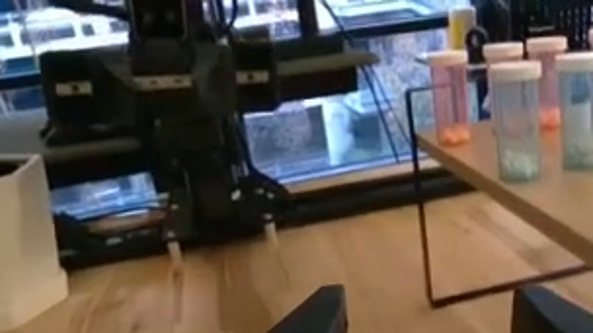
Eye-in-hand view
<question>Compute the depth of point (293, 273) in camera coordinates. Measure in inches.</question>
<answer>~25 in</answer>
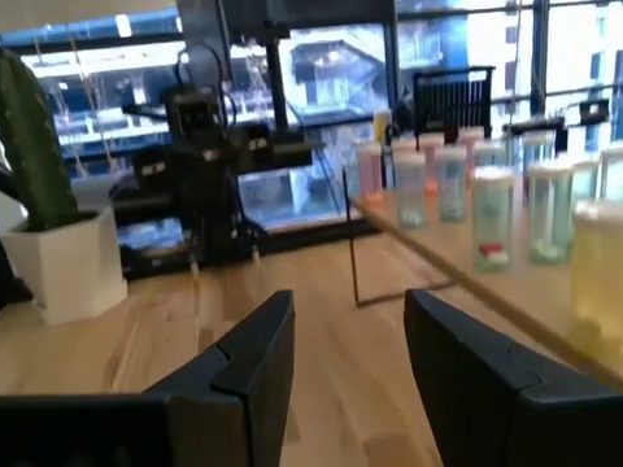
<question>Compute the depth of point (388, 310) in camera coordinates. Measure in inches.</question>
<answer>~21 in</answer>
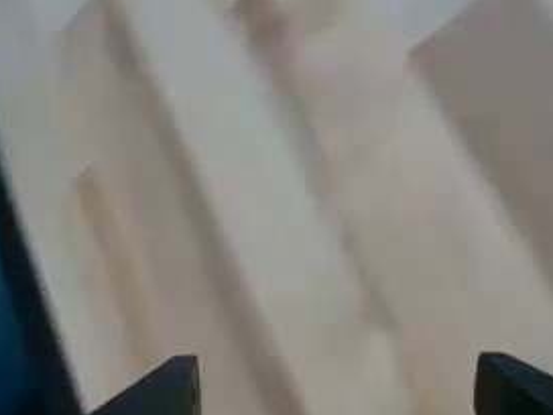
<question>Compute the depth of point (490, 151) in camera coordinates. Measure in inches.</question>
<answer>~8 in</answer>
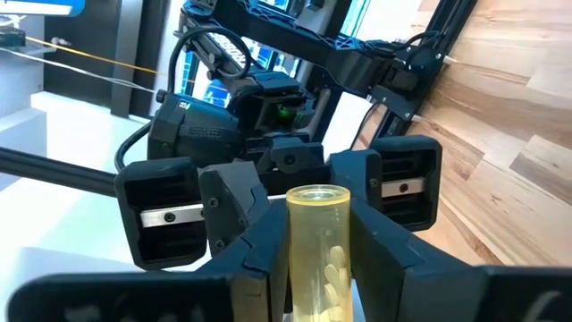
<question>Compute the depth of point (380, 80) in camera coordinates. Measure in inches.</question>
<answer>~20 in</answer>
